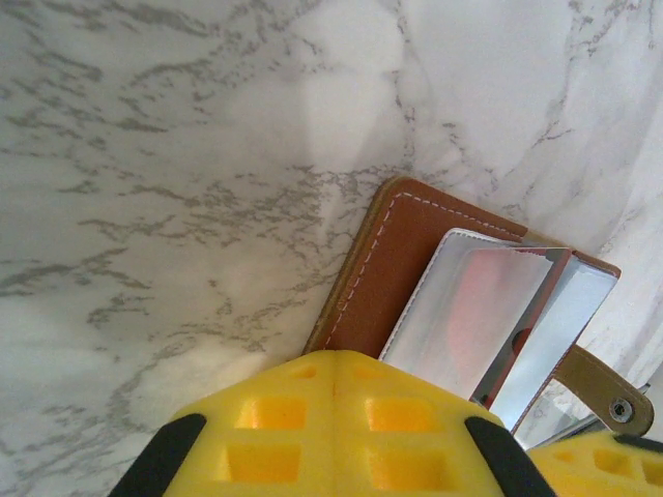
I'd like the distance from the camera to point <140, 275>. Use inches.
2.3
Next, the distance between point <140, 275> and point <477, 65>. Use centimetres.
7.2
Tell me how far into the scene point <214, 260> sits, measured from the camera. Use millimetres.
65
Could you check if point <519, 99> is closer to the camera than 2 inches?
no
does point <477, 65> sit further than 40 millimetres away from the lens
yes
